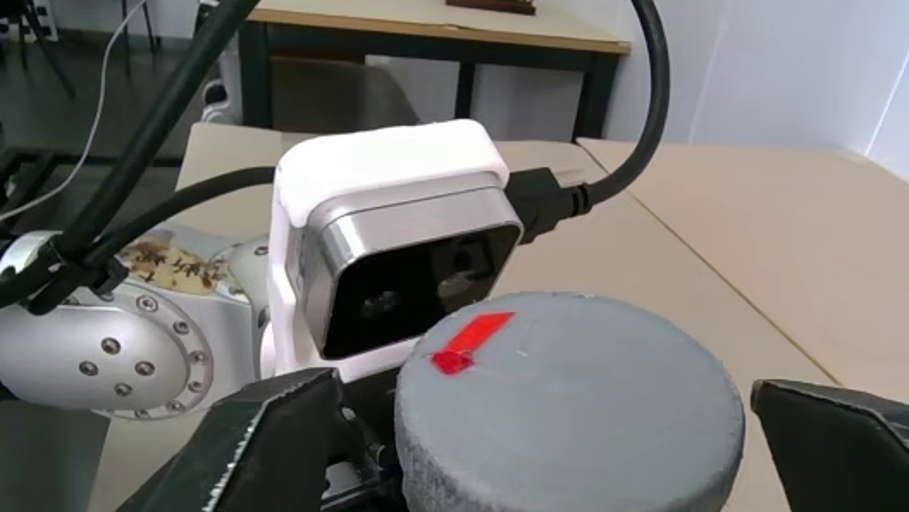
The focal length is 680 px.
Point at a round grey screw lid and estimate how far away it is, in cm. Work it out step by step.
Location: (568, 431)
Endpoints: (396, 430), (742, 430)
Size in pixels = 742 - 396 = 346 px
Physical size: about 4.8 cm
Depth = focal length * physical size / size in pixels = 680 * 4.8 / 346 = 9.4 cm
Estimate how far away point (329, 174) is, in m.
0.130
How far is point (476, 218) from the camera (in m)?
0.136
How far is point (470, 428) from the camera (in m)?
0.087
